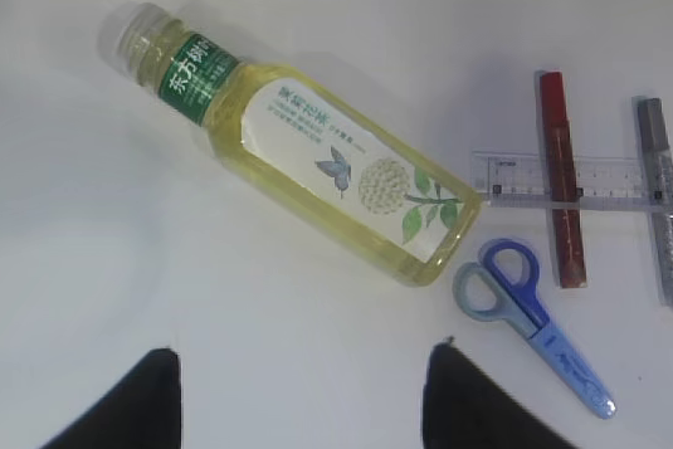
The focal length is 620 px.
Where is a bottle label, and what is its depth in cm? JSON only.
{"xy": [203, 66], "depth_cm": 31.8}
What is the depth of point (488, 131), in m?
0.38
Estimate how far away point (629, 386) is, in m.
0.38
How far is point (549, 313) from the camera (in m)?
0.38
